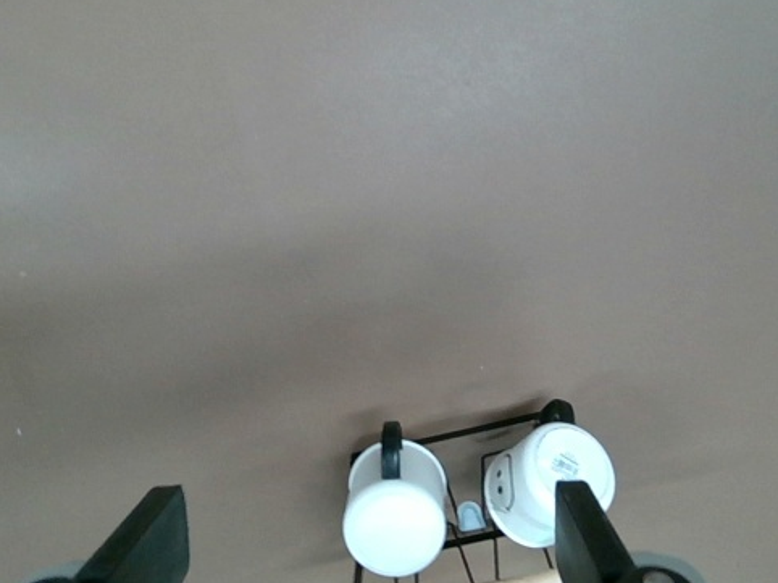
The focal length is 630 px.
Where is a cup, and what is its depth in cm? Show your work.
Location: (394, 522)
Edge pixels: (387, 576), (406, 442)
Span in pixels = √((406 − 387)² + (576 − 442)²) = 135 px
Actual span ≈ 11.3 cm
Distance = focal length × actual span ÷ span in pixels = 630 × 11.3 ÷ 135 = 52.7 cm
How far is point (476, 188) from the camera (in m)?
0.614
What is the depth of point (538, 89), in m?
0.596
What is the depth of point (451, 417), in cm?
66.3
